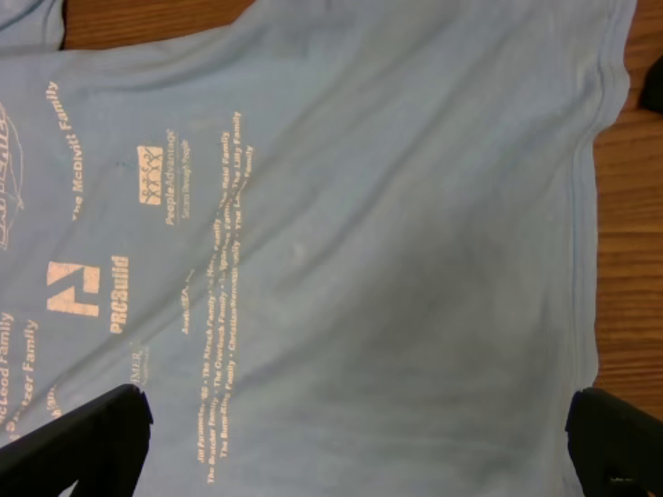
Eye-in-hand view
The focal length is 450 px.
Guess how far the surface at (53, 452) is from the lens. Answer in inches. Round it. 3 inches, roughly.
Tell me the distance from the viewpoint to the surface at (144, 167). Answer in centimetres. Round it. It's 32 centimetres away.
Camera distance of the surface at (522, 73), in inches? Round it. 11 inches.
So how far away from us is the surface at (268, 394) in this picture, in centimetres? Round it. Somewhere near 31 centimetres.
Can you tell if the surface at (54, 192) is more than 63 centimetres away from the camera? nope
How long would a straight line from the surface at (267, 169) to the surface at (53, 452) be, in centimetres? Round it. Looks like 25 centimetres.
